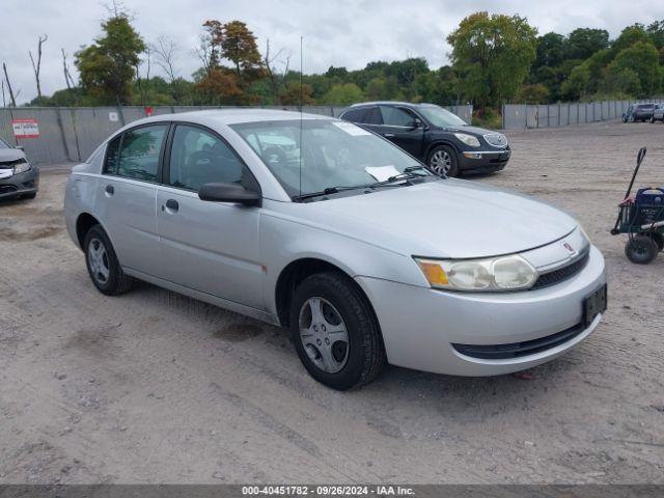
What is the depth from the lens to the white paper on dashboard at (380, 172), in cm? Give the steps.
Edge pixels: (368, 173), (400, 172)
Physical span parallel to the image plane ~ 22.7 cm
Apparent span = sqrt((400 - 368)**2 + (173 - 172)**2) = 32 px
Focal length ~ 580 px
Depth = focal length * physical span / apparent span = 580 * 22.7 / 32 = 411.4 cm
